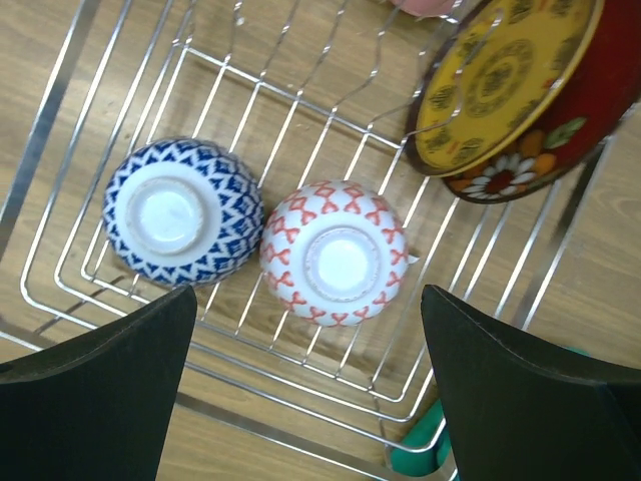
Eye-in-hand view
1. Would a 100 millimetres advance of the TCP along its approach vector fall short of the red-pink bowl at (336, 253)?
no
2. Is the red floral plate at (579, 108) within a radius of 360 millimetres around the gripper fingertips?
yes
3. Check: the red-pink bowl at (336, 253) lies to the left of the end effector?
no
